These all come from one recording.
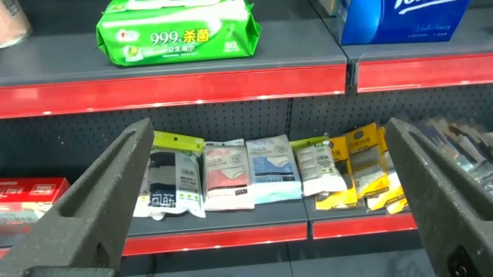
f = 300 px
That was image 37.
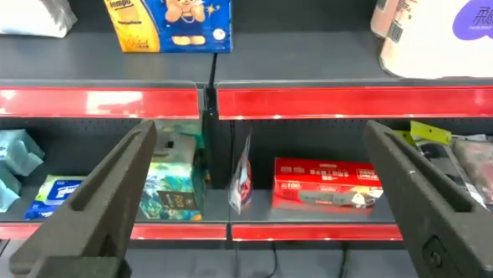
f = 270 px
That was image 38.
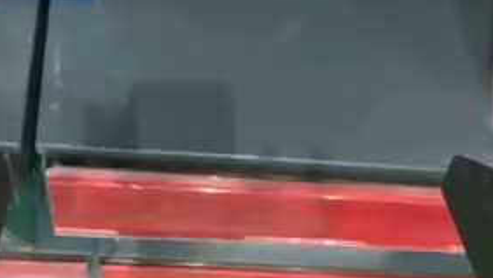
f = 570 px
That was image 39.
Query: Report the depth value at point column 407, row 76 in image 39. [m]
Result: about 0.279 metres
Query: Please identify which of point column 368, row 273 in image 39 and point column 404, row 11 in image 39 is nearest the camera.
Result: point column 404, row 11 in image 39
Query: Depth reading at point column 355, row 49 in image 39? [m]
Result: about 0.279 metres
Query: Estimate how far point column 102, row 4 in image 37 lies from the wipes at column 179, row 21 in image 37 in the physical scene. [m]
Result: about 0.314 metres
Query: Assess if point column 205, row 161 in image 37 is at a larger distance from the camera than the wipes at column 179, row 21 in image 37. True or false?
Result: true
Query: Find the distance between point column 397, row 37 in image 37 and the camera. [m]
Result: about 0.421 metres
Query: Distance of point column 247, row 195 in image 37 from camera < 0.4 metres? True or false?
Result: false
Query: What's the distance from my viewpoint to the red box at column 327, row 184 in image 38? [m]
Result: about 0.592 metres
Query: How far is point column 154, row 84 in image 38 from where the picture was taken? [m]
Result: about 0.349 metres
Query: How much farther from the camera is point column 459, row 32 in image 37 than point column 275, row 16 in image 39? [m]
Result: 0.179 metres
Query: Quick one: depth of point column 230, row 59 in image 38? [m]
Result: about 0.392 metres
